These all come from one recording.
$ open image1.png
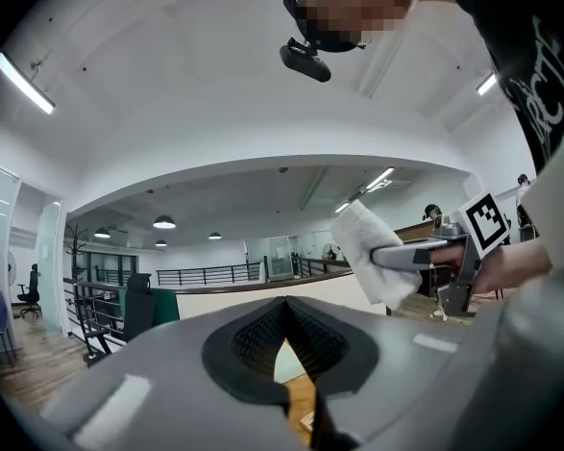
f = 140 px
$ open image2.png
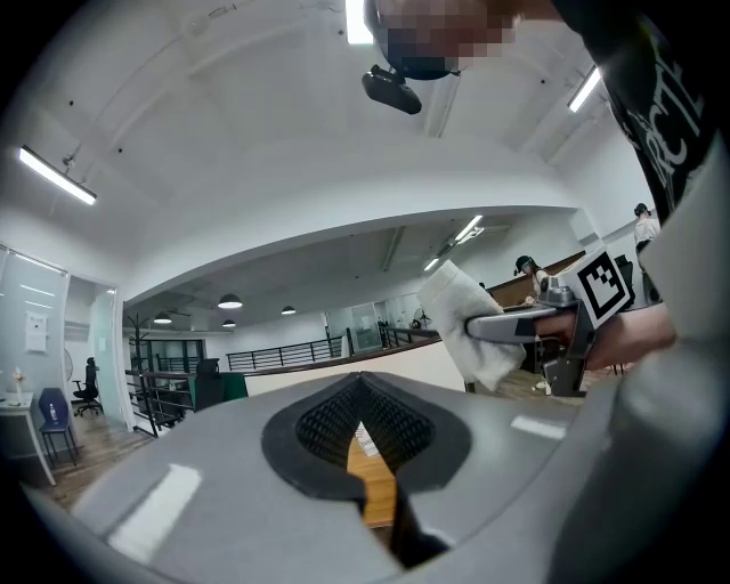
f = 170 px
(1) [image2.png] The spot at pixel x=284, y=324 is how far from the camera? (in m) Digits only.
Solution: 6.3
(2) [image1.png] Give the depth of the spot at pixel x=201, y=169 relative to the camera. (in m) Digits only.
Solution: 1.3
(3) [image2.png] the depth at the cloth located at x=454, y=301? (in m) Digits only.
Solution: 0.2
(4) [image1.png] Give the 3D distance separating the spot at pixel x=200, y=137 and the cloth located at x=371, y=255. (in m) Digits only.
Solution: 1.8
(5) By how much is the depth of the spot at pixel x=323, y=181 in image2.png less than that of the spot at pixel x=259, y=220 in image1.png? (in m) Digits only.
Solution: 4.1
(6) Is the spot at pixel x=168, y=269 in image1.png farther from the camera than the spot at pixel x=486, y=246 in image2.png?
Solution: yes
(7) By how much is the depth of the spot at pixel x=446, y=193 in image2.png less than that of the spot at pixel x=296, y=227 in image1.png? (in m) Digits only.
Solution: 4.2
